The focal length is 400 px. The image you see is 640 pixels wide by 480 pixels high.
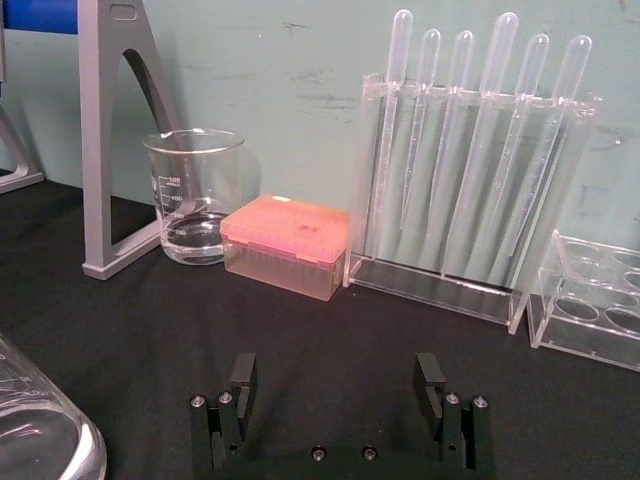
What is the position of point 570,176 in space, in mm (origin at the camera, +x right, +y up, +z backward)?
(183, 46, -283)

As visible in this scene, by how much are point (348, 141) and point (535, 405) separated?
268mm

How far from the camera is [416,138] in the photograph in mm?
353

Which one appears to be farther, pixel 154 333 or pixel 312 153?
pixel 312 153

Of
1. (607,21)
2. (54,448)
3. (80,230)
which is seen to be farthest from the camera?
(80,230)

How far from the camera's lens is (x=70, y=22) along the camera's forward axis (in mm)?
322

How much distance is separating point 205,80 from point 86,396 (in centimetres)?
31.9

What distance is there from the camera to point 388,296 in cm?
36.4

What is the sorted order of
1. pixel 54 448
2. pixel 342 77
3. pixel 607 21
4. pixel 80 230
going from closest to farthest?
pixel 54 448 → pixel 607 21 → pixel 342 77 → pixel 80 230

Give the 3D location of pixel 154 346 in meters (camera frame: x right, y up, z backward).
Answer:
(-0.122, -0.080, -0.294)

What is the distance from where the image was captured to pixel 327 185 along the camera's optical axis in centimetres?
41.5

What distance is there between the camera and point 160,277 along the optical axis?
373 mm

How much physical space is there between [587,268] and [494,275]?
3.55 inches

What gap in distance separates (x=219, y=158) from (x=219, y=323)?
145mm

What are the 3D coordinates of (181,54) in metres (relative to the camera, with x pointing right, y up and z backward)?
(-0.144, 0.197, -0.414)

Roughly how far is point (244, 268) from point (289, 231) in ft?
0.195

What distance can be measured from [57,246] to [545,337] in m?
0.474

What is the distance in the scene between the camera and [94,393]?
25.5cm

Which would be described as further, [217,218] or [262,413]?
[217,218]

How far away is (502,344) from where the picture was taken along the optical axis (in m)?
0.313

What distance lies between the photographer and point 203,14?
38.6 centimetres

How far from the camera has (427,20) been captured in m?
0.316

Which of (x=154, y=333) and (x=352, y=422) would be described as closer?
(x=352, y=422)
